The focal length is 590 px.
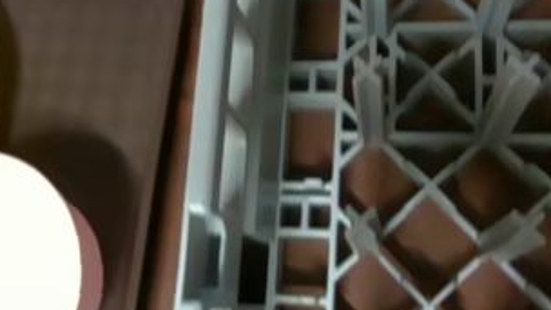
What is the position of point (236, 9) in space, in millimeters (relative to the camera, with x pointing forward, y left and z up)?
(230, 15, 56)

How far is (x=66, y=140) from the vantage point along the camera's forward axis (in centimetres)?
32.5

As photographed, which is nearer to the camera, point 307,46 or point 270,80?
point 270,80

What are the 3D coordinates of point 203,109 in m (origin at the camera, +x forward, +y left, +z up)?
(0.208, 0.025, 0.016)

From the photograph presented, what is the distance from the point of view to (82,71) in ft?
1.096

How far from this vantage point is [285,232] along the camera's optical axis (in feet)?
0.899

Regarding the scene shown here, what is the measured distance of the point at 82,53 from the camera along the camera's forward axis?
337 millimetres

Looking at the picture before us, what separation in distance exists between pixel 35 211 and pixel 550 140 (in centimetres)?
24.7

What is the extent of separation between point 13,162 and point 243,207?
0.380 ft

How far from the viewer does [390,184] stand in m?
0.282

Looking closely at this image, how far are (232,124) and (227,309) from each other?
0.230 feet

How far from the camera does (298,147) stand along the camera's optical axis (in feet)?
0.973

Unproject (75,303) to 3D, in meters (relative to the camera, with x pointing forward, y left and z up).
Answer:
(0.255, 0.087, -0.065)

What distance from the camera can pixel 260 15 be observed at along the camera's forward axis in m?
0.256

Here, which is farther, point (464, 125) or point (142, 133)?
point (142, 133)

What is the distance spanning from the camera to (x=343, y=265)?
0.269 m

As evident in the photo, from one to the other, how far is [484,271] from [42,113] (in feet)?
0.814

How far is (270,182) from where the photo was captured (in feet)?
0.879

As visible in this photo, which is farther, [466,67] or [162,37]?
[162,37]

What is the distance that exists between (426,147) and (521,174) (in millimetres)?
44

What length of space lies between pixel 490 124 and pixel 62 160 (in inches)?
8.69
